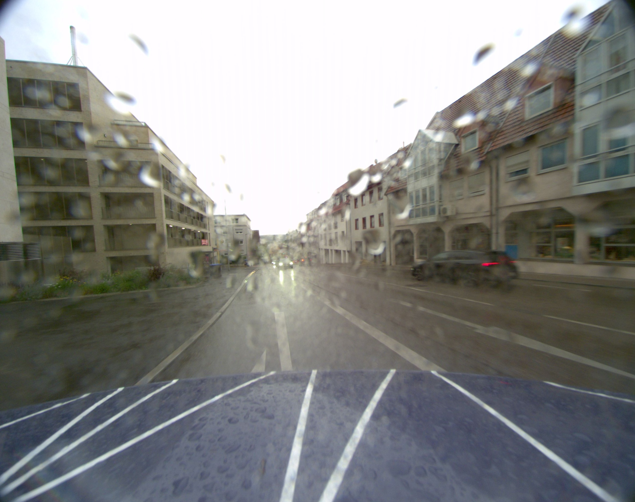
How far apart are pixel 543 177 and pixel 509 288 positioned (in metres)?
7.25

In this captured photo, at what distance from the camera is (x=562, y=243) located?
12.8 metres

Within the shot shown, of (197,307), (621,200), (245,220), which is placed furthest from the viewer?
(245,220)

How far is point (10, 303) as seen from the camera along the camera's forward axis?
32.5 feet

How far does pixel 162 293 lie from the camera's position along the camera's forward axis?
1197 cm

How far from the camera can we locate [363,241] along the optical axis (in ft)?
92.3

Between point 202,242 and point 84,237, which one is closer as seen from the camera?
point 84,237

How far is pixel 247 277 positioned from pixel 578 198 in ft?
60.9

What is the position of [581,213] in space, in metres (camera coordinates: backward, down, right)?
(-9.90, -1.59, 11.10)

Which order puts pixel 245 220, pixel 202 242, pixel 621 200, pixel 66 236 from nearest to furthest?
pixel 621 200
pixel 66 236
pixel 202 242
pixel 245 220

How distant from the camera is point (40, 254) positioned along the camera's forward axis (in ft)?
41.4

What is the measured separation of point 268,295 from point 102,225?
812 inches

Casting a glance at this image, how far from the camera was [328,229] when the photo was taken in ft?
136

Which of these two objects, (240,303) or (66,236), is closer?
(240,303)

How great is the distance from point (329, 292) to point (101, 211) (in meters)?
23.2

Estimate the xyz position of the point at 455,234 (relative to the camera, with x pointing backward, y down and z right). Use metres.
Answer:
(-18.33, -1.26, 10.85)

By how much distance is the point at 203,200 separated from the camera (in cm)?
4106

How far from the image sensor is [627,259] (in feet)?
33.8

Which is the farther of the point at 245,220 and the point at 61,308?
the point at 245,220

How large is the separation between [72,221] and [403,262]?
30.6m

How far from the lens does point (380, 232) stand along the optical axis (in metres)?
24.4

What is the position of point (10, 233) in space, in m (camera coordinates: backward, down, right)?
(-12.42, -0.96, -16.61)

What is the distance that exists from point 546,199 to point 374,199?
1535cm
